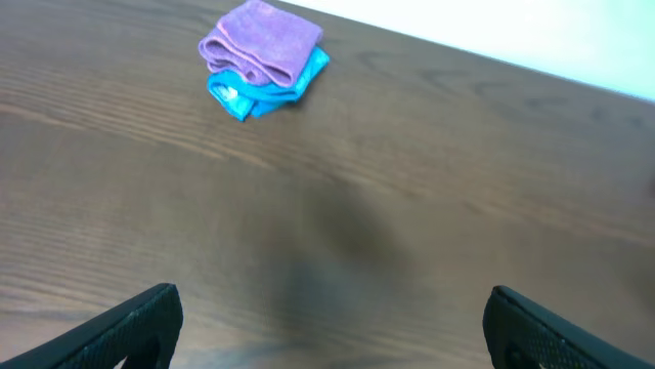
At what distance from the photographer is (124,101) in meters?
0.401

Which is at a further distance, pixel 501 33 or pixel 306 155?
pixel 501 33

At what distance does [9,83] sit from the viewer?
1.250ft

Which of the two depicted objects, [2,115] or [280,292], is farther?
[2,115]

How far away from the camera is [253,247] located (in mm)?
346

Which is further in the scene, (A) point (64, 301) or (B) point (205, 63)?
(B) point (205, 63)

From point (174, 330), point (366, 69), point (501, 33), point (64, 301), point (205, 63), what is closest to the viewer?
point (174, 330)

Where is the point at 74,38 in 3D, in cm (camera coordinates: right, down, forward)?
(-33.8, -19.3, 43.4)

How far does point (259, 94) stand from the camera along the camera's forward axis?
40.0 cm

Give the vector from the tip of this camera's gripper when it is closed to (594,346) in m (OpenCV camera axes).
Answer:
(0.050, -0.004, -0.034)

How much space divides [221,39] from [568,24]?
60.1 cm

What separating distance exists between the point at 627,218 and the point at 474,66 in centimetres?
33.7

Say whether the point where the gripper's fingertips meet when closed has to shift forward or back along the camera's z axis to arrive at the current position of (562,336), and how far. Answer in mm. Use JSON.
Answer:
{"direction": "back", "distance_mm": 30}

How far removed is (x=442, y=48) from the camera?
1.982 ft

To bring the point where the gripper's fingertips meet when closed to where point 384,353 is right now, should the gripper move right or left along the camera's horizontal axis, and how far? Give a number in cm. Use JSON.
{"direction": "right", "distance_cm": 5.3}

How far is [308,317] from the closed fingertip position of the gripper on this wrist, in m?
0.247

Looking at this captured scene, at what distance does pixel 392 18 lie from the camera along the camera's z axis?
0.598m

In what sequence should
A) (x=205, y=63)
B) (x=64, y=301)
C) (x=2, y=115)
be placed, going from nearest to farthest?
(x=64, y=301)
(x=2, y=115)
(x=205, y=63)

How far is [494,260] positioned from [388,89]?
0.939 feet

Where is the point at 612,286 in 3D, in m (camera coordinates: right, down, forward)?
(0.356, 0.128, 0.414)

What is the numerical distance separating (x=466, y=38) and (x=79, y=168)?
2.096 ft

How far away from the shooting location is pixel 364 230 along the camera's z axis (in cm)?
38.3

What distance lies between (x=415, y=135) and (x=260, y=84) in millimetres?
225

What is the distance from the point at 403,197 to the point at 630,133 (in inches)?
19.35

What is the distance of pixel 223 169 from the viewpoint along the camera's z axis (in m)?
0.384

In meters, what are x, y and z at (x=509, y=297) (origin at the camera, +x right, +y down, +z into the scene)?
(0.046, 0.029, 0.084)

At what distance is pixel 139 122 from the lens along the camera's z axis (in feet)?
1.286
